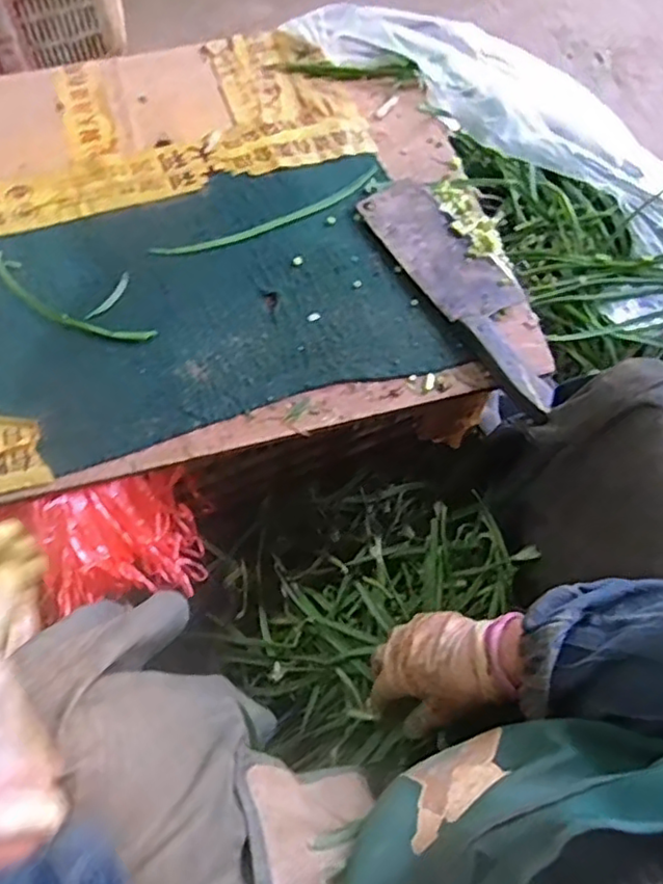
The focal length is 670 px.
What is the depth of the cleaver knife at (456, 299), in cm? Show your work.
Opposite edges: (373, 193), (550, 406)
True size parallel to the image plane ≈ 25.7 cm
Apparent size = √((550 - 373)² + (406 - 193)²) = 277 px
Distance = focal length × true size / apparent size = 670 × 25.7 / 277 = 62.2 cm
